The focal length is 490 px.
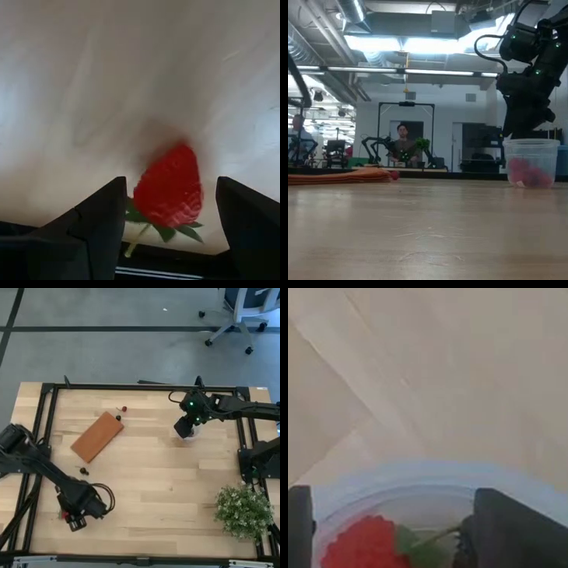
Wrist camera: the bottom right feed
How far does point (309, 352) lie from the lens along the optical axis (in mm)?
208

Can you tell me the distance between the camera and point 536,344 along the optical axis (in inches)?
8.22

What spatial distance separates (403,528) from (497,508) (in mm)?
87

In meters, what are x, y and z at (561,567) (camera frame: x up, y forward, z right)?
(-0.020, 0.072, 0.018)

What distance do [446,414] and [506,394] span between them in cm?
2.5

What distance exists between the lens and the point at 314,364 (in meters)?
0.207

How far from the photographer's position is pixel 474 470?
20.0 cm

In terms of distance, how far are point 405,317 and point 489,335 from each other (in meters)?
0.036

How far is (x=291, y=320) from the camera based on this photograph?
21.0 centimetres

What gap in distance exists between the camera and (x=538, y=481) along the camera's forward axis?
20.0cm

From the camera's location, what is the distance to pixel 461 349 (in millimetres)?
208

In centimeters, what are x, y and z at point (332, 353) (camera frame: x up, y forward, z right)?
(3.2, 20.8, -4.1)

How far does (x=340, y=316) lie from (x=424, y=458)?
0.236 ft

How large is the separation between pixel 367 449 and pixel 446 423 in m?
0.034

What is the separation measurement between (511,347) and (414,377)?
0.041 meters

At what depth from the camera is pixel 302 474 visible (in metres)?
0.199

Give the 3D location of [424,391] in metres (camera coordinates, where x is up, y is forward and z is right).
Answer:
(0.015, 0.205, -0.002)

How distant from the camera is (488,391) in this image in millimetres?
206
